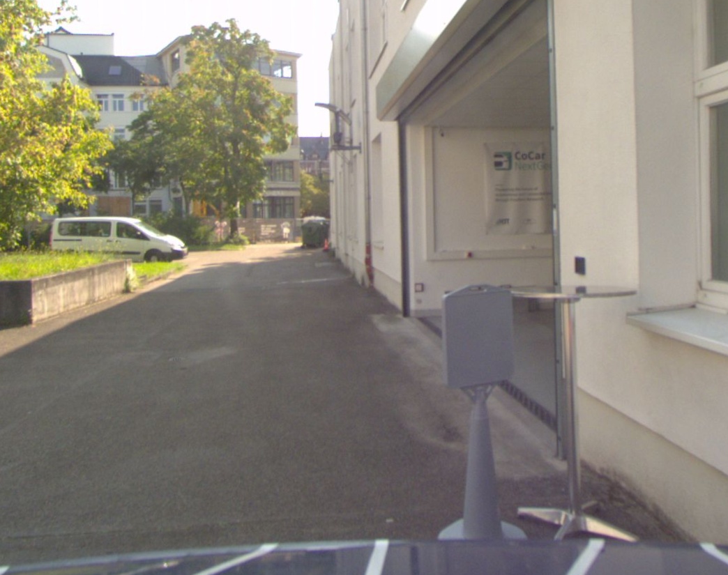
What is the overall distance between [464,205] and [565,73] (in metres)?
6.51

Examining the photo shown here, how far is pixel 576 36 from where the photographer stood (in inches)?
137

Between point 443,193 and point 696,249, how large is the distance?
723cm

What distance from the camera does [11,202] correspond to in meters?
14.3

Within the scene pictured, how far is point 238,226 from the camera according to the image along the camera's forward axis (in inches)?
1666

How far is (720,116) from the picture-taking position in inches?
111

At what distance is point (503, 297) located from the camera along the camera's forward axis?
1017 centimetres

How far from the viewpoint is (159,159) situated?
40.5 m

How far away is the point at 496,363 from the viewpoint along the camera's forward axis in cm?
278

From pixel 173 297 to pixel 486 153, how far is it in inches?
335

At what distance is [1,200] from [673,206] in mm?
14839

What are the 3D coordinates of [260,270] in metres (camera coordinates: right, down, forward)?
(-3.43, -0.61, 21.67)

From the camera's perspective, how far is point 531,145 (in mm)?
10170

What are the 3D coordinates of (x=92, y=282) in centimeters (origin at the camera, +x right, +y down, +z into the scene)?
(-538, -14, 1291)

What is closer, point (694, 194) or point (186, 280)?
point (694, 194)

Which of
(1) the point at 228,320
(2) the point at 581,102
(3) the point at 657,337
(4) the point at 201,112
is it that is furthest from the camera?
(4) the point at 201,112

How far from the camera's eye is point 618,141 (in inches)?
122

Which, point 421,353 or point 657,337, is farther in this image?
point 421,353

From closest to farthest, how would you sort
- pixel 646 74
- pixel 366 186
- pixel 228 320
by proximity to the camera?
1. pixel 646 74
2. pixel 228 320
3. pixel 366 186

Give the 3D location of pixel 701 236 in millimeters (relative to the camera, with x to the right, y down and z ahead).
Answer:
(1646, -251, 3021)

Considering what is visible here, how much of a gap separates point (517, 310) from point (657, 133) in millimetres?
7457

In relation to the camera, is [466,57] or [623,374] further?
[466,57]

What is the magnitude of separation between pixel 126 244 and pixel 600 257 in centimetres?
2267
